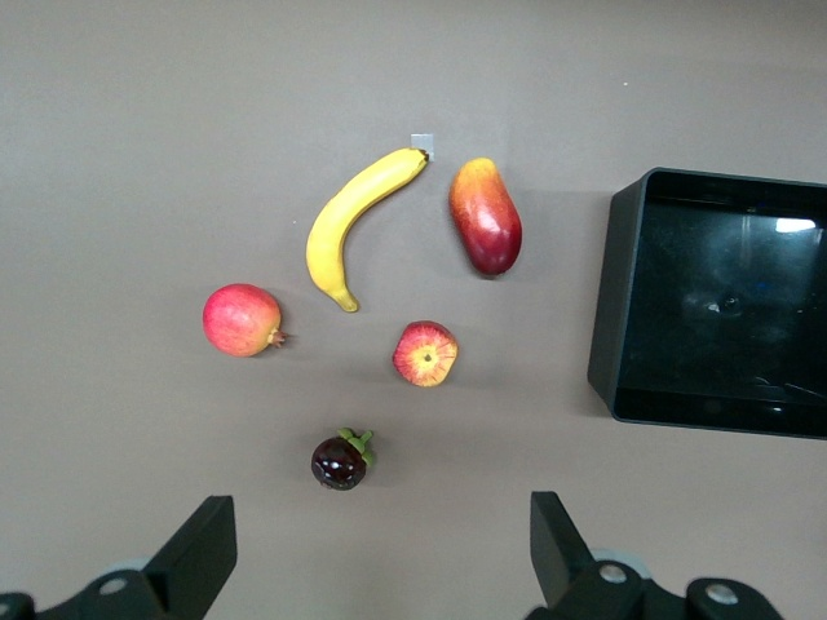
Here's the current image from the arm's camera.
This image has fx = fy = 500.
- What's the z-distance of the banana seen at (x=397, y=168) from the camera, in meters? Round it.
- 0.51 m
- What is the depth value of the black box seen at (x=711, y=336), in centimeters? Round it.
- 57 cm
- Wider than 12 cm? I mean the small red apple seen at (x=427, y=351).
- No
